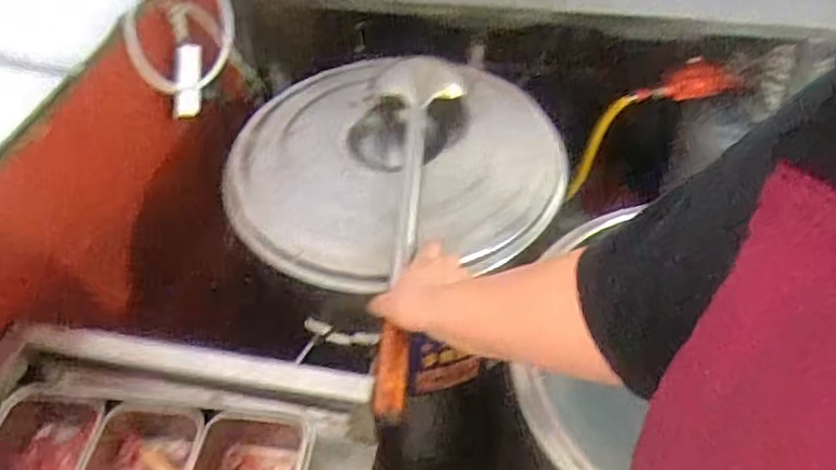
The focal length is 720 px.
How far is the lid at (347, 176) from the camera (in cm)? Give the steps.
Opposite edges: (223, 204), (564, 141)
True size ~ 43.7 cm
Apparent size = sqrt((564 - 223)**2 + (204 - 141)**2) = 347 px
Depth = focal length * true size / apparent size = 720 * 43.7 / 347 = 90.7 cm
